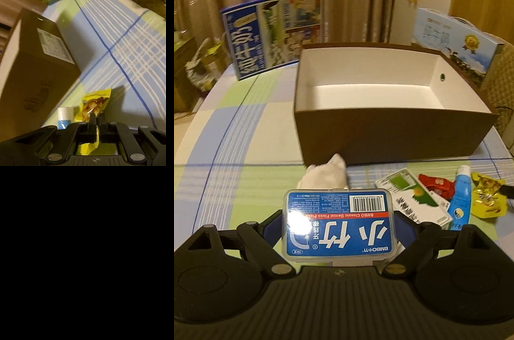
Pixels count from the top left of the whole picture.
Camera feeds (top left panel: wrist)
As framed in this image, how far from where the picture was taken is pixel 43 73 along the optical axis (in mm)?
222

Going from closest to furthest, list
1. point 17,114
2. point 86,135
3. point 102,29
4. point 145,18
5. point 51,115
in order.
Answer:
point 86,135 → point 145,18 → point 102,29 → point 17,114 → point 51,115

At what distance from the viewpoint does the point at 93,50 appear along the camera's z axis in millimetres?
248

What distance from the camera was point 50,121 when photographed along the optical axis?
1.009 feet

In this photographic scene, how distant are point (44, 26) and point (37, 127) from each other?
0.834 ft

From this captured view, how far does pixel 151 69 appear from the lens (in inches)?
6.18

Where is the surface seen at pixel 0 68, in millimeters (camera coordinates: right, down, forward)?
(-296, -52, 439)

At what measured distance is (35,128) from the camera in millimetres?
337

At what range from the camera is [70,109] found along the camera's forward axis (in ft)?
0.793

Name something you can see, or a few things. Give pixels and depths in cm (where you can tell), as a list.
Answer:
- brown box [34, 73]: 21.5 cm
- yellow snack packet [94, 103]

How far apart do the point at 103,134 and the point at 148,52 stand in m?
0.125

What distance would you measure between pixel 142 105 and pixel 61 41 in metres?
0.236

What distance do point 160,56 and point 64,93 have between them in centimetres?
19.1

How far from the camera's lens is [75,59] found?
0.929ft

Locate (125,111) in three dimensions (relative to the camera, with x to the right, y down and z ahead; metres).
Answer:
(0.054, 0.038, 0.173)

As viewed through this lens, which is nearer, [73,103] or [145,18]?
[145,18]

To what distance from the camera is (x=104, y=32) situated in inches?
9.32

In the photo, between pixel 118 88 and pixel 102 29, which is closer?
pixel 118 88
